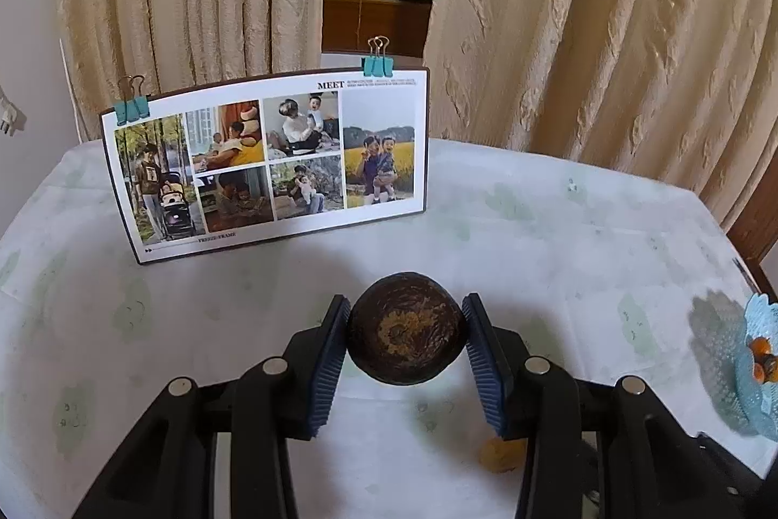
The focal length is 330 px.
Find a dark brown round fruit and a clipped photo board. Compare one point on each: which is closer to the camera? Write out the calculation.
Dark brown round fruit: pixel (404, 327), depth: about 10.4 cm
Clipped photo board: pixel (270, 165), depth: about 25.3 cm
Depths: 10.4 < 25.3
Closer to the camera: dark brown round fruit
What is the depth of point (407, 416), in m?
0.186
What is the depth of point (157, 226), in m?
0.228
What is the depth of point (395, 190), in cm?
31.1
